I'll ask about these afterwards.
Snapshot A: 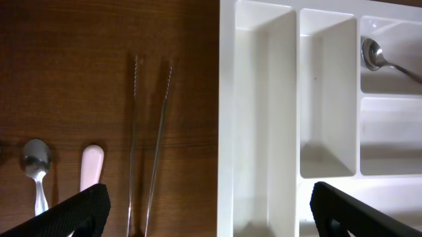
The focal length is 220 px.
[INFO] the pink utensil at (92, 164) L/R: Left
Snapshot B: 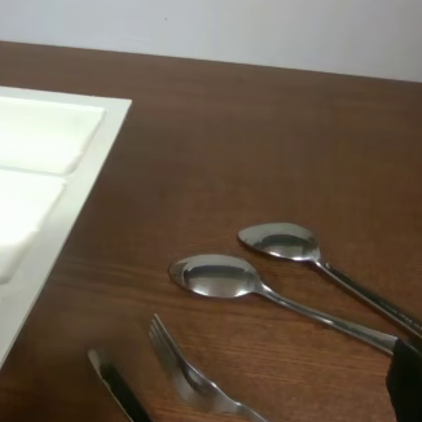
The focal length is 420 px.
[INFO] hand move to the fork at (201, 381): Right: 1 cm, down: 12 cm, forward: 11 cm
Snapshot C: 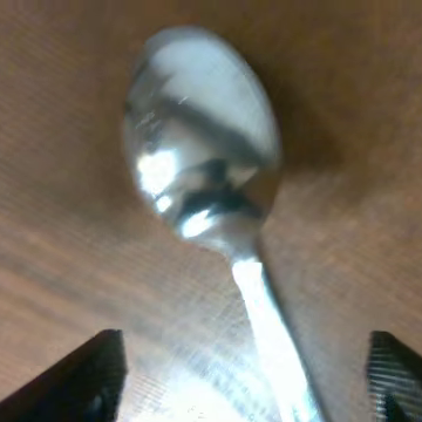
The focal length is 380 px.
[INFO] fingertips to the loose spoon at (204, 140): 6 cm
